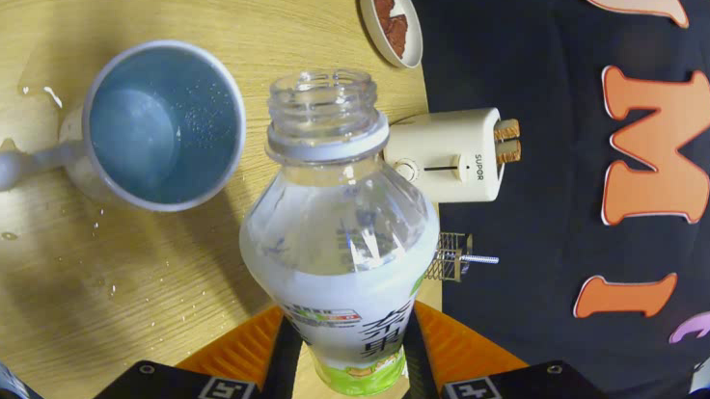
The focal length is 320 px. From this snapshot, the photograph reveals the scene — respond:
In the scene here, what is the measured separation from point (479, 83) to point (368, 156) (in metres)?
0.622

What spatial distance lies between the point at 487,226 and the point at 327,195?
2.138 feet

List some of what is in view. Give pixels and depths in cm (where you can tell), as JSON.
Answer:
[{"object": "cream toaster", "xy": [454, 156], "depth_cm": 36.7}, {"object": "blue-lined mug", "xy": [164, 125]}, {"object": "clear plastic bottle", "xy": [339, 231]}, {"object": "tiny wire rack", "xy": [452, 257]}, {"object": "small dish", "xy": [391, 19], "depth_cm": 48.3}]

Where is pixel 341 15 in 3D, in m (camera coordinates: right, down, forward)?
(-0.022, -0.319, 0.405)

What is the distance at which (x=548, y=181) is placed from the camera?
1.836ft

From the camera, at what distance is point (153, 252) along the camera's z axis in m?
0.216

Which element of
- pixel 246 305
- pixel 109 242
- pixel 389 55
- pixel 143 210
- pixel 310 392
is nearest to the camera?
pixel 109 242

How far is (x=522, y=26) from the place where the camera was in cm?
48.9

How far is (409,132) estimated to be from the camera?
40.6cm

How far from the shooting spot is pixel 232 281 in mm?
281

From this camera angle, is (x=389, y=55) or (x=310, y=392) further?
(x=389, y=55)

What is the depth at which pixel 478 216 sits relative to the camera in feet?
2.172

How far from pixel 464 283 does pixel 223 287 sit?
0.615 meters

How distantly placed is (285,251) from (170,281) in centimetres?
20.9

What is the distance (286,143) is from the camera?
0.075 meters

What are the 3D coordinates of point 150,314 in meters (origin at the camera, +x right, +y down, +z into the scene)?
(-0.169, 0.114, 0.207)

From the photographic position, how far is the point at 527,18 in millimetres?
478

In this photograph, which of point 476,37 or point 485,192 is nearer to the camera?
point 485,192
